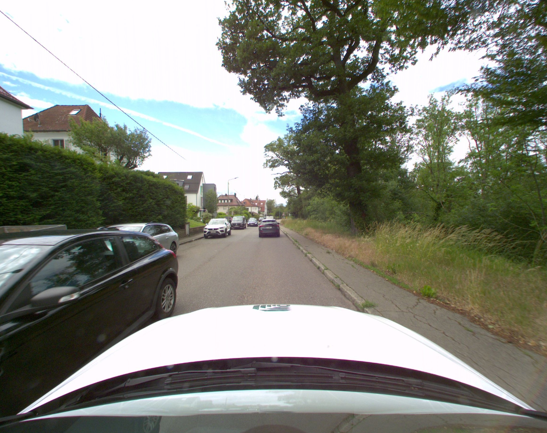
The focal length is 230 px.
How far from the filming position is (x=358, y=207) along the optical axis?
1440 cm

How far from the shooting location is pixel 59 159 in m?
7.44

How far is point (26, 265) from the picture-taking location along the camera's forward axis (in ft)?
8.55

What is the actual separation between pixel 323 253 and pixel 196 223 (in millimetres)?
23809

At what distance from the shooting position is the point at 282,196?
5281 cm

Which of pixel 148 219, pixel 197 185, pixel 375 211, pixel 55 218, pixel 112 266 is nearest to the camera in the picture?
pixel 112 266

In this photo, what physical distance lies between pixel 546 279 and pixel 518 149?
509 centimetres

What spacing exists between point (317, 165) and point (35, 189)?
11.6m

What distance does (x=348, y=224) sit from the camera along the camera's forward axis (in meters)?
20.5

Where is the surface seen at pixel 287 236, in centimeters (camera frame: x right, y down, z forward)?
(118, 171, 1983)

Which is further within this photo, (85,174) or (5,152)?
(85,174)

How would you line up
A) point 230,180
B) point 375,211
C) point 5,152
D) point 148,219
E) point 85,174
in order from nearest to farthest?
point 5,152
point 85,174
point 148,219
point 375,211
point 230,180

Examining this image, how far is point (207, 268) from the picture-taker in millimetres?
7364

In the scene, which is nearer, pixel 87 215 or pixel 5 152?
pixel 5 152

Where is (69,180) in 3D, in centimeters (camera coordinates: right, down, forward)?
(-704, -121, 775)

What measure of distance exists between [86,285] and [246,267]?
17.0 ft

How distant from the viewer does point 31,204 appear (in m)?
6.60

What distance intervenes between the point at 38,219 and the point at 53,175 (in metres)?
1.45

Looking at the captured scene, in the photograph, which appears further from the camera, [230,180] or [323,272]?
[230,180]

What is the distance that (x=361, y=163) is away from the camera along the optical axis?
606 inches

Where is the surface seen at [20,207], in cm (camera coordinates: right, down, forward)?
(-710, -24, 630)

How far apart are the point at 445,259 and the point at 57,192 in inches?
496

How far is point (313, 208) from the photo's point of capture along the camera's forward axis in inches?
1491
